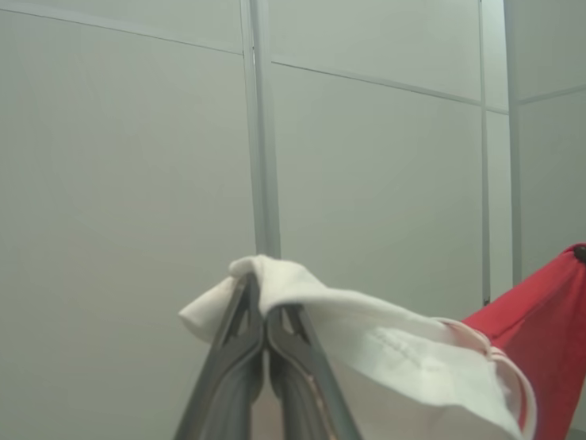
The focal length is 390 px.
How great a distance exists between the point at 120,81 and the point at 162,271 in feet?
1.192

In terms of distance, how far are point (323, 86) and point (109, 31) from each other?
1.518 feet

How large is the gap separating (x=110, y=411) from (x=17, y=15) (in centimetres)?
69.9

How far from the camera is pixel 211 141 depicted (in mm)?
838

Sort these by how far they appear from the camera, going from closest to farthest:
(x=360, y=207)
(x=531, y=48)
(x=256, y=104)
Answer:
(x=256, y=104)
(x=360, y=207)
(x=531, y=48)

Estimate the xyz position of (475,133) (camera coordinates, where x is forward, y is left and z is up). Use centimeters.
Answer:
(134.3, -59.8, 28.1)

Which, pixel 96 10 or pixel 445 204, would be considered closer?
pixel 96 10

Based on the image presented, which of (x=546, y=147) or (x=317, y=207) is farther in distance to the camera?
(x=546, y=147)

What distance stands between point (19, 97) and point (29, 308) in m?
0.345

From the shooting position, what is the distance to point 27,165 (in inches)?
24.38

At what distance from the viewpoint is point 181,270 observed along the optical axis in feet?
2.623

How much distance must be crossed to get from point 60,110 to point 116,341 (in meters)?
0.425

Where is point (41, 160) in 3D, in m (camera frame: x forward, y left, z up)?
(0.634, 0.419, 0.100)

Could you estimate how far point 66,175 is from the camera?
659mm

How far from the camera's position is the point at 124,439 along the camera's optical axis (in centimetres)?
70.0

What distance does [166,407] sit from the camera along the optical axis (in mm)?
759

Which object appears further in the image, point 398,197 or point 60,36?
point 398,197

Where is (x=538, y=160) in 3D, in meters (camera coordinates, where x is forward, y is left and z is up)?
(1.112, -0.669, 0.160)

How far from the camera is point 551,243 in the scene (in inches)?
43.37

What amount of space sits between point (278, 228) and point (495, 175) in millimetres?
775

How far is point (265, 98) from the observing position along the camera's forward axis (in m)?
0.866

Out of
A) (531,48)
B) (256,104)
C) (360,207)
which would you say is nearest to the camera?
(256,104)

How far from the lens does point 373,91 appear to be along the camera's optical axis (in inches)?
41.06
